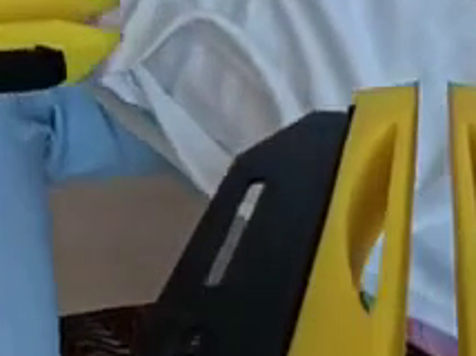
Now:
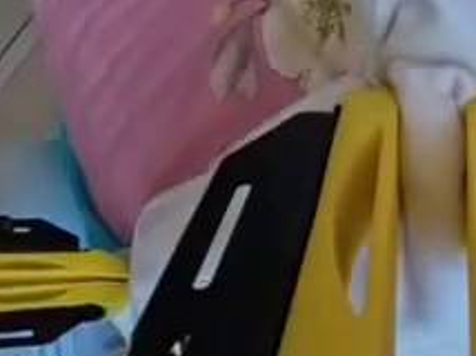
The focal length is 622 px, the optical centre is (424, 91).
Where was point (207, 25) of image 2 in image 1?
out of view
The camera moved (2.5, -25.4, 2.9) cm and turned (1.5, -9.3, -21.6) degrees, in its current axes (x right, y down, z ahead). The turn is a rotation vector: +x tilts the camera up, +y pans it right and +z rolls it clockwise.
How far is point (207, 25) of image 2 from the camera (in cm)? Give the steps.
In image 1: out of view, so can't triangulate
Estimated depth ≈ 33.3 cm
